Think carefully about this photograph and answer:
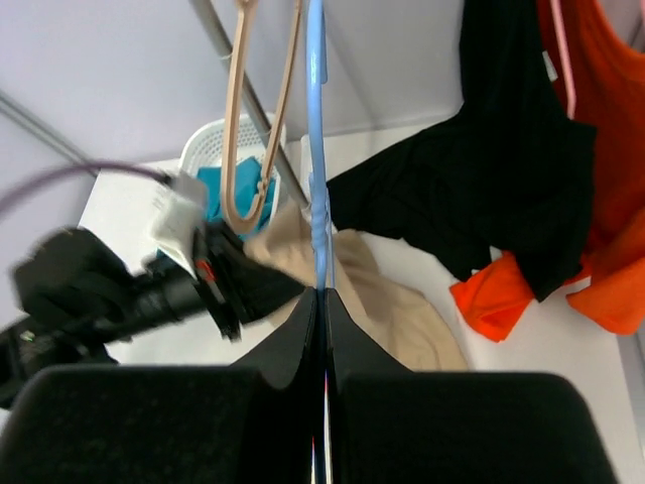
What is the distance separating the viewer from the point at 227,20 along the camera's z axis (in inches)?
24.88

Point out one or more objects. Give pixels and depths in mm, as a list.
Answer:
- t-shirt (383, 303): 642 mm

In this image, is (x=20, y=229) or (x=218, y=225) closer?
(x=218, y=225)

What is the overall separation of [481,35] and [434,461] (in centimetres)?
65.1

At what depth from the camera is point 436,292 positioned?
635mm

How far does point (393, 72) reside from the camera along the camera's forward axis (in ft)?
2.312

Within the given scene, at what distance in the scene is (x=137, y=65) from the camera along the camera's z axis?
729 millimetres

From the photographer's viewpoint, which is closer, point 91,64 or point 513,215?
point 513,215

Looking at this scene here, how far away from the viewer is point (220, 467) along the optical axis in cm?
2.9

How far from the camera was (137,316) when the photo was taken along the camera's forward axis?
341 mm

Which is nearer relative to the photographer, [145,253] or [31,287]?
[31,287]

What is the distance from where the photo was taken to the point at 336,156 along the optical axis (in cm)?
82.0

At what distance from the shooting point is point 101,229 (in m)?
0.945

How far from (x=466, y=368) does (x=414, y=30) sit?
53.2 cm

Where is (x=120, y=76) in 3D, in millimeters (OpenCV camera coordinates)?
(-400, -327, 755)

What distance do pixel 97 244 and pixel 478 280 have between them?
0.515 meters

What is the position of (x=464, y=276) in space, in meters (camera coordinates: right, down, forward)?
(0.216, 0.051, 0.621)

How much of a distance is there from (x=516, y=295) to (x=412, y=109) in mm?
416
